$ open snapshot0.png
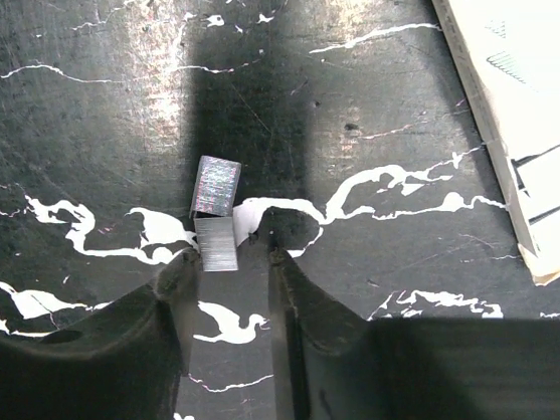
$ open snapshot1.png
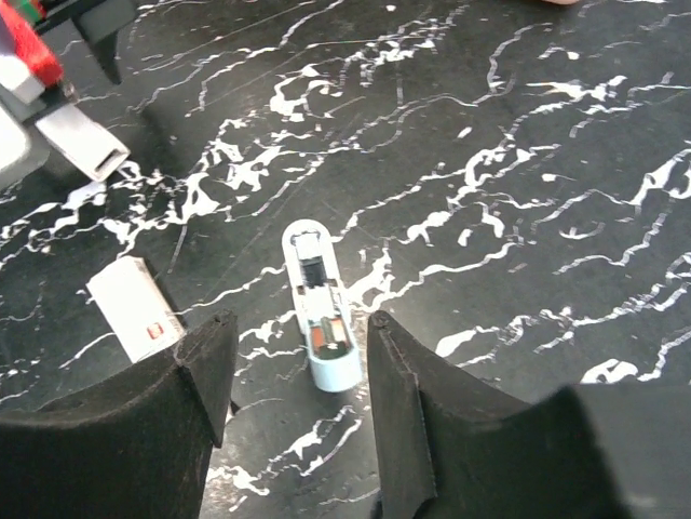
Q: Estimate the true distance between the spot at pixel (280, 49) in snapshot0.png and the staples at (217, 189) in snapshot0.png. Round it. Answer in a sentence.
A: The real-world distance between the spot at pixel (280, 49) in snapshot0.png and the staples at (217, 189) in snapshot0.png is approximately 5 centimeters.
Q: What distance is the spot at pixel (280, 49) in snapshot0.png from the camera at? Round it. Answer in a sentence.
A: The range from the camera to the spot at pixel (280, 49) in snapshot0.png is 12 centimeters.
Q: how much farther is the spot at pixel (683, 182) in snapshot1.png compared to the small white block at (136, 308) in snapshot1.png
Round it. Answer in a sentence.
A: The front-to-back separation from the small white block at (136, 308) in snapshot1.png back to the spot at pixel (683, 182) in snapshot1.png is 5 centimeters.
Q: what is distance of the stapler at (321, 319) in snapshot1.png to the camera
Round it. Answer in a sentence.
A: The camera is separated from the stapler at (321, 319) in snapshot1.png by 25 centimeters.
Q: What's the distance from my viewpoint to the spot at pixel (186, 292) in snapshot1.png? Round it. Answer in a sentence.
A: From where the picture was taken, the spot at pixel (186, 292) in snapshot1.png is about 27 centimeters away.
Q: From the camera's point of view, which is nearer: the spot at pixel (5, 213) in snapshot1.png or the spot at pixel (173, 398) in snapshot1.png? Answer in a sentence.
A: Measured from the camera, the closer of the spot at pixel (5, 213) in snapshot1.png and the spot at pixel (173, 398) in snapshot1.png is the spot at pixel (173, 398) in snapshot1.png.
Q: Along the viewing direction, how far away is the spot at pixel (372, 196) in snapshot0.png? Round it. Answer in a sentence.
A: From the lens, the spot at pixel (372, 196) in snapshot0.png is about 14 centimeters away.
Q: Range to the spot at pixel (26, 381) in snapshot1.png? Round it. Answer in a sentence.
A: The camera sees the spot at pixel (26, 381) in snapshot1.png at a depth of 26 centimeters.
